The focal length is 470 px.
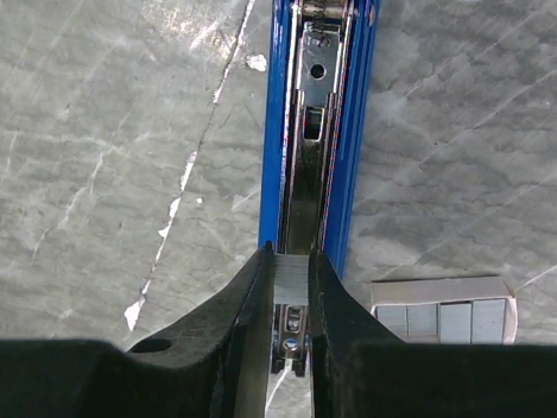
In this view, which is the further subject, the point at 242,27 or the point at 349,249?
the point at 349,249

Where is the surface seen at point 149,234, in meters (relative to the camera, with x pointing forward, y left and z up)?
(0.202, 0.055, -0.011)

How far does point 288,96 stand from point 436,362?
109 mm

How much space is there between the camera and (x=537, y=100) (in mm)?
148

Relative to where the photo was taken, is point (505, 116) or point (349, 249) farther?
point (349, 249)

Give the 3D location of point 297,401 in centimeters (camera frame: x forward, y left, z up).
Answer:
(25.1, -1.0, -10.3)

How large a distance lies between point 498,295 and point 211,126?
0.419ft

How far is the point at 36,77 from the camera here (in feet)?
0.559

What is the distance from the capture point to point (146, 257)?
0.687ft

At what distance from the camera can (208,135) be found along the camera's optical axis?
0.173 meters

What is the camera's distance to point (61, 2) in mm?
155

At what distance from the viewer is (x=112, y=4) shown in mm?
152

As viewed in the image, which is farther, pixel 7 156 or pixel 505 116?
pixel 7 156

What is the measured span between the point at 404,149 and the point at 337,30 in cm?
5.8

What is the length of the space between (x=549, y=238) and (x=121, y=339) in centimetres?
20.4

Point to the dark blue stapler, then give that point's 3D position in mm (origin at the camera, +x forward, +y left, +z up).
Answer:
(320, 95), at (131, -12, 32)

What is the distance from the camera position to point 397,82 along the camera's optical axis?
0.152 metres

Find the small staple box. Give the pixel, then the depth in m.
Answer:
(442, 310), 0.188 m

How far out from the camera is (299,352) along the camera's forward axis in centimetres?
17.6
